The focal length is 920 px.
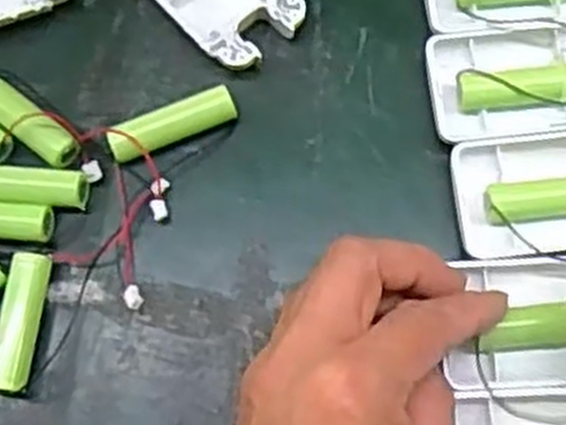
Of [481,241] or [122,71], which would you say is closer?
[481,241]

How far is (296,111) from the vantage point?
0.361m

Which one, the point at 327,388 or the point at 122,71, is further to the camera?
the point at 122,71

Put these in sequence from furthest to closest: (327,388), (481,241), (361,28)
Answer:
(361,28) → (481,241) → (327,388)

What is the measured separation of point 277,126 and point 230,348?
8.8 cm

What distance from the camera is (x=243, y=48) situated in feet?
1.167

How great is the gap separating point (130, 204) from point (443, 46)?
5.30 inches

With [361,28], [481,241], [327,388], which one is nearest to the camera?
[327,388]

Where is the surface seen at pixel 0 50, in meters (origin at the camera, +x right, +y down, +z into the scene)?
(-0.114, -0.066, 0.376)

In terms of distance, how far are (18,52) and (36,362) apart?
12.6 cm

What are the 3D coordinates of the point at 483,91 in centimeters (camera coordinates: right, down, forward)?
(7.7, -4.6, 34.8)

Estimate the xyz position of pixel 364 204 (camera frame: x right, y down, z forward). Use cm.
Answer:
(3.1, -0.3, 34.9)

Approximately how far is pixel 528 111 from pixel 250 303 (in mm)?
129

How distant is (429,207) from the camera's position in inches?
13.68

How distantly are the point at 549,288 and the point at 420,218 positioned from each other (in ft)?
0.177

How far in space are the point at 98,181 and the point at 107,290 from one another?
4.3 cm

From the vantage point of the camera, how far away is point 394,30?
36.9cm

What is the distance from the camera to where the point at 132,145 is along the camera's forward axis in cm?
34.9

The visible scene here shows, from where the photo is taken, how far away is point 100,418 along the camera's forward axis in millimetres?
335

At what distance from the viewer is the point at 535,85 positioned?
0.345 metres

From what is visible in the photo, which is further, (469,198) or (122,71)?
(122,71)

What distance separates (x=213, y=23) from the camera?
0.366 m

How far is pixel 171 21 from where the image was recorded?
1.204ft
